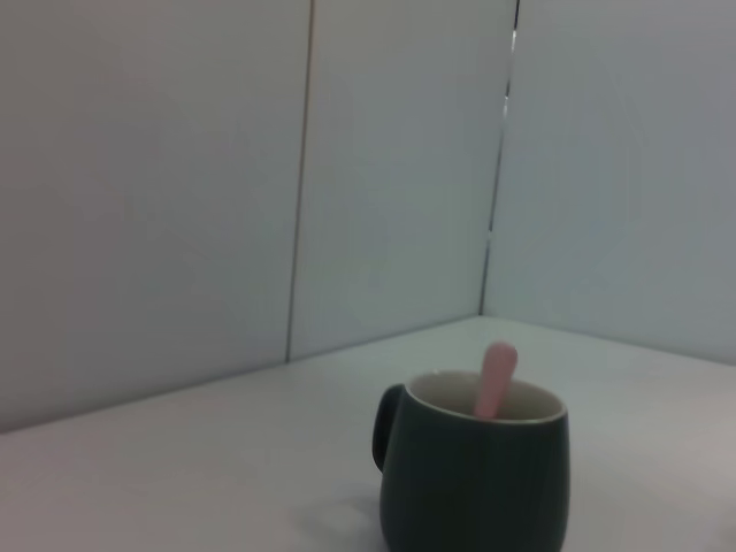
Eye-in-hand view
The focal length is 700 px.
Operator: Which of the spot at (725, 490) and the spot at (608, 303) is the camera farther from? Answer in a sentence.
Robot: Of the spot at (725, 490) and the spot at (608, 303), the one farther from the camera is the spot at (608, 303).
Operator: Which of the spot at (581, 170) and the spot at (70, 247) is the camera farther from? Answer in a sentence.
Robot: Of the spot at (581, 170) and the spot at (70, 247), the one farther from the camera is the spot at (581, 170).
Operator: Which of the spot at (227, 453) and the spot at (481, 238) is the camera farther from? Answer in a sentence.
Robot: Of the spot at (227, 453) and the spot at (481, 238), the one farther from the camera is the spot at (481, 238).
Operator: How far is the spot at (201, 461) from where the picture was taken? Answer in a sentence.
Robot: From the viewpoint of this photo, the spot at (201, 461) is 454 mm away.
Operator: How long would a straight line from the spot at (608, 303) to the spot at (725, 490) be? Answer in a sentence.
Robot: The Euclidean distance from the spot at (608, 303) to the spot at (725, 490) measures 458 mm.
